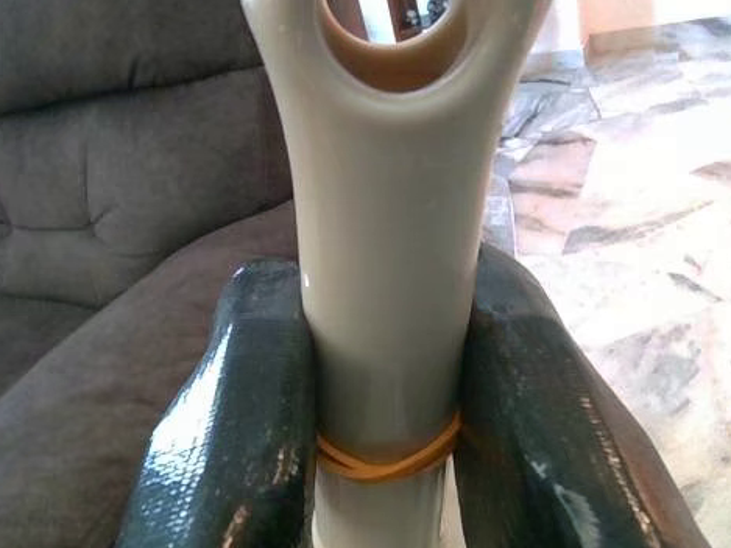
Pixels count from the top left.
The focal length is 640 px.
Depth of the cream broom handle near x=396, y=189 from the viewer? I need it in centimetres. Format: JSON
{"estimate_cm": 6.1}

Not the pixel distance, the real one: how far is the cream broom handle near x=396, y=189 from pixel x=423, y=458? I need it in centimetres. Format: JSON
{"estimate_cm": 3.8}

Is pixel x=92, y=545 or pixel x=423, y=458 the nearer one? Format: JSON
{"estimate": "pixel x=423, y=458"}

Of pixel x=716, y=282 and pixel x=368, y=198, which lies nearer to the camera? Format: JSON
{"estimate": "pixel x=368, y=198"}

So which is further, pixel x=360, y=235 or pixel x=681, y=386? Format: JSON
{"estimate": "pixel x=681, y=386"}

